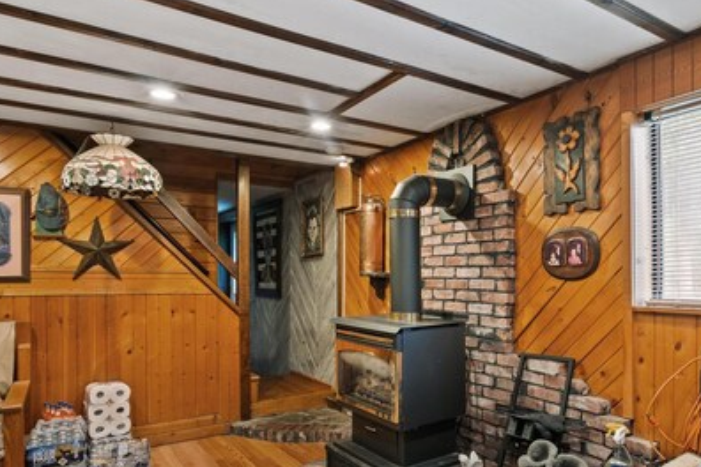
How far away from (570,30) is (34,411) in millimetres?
4052

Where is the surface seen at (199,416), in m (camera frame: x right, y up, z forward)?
(-1.23, -1.51, 4.11)

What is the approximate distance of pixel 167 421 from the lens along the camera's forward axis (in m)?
3.98

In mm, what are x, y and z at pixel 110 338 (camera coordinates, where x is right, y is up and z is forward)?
(-1785, -805, 3862)

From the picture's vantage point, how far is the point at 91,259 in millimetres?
3822

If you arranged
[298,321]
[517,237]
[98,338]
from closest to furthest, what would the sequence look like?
[517,237]
[98,338]
[298,321]

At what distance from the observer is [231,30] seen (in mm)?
2280

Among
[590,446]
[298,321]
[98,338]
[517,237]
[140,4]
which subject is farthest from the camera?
[298,321]

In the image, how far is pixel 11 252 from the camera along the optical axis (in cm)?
362

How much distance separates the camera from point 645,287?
7.61 ft

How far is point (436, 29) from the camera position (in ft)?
7.22

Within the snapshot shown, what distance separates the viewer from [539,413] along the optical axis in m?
2.66

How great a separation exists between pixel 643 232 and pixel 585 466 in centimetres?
113

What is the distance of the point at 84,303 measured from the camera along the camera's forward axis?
3810 millimetres

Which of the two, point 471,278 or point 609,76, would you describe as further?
point 471,278

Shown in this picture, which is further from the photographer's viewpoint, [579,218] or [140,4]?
[579,218]

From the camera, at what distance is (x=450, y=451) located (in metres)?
2.80

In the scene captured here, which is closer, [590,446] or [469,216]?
[590,446]

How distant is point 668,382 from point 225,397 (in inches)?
130

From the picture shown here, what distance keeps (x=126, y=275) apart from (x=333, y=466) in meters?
2.16

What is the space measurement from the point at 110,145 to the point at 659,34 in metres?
3.13

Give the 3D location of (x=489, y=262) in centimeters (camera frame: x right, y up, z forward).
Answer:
(88, -19, 310)

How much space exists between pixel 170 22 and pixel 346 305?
3.03 m
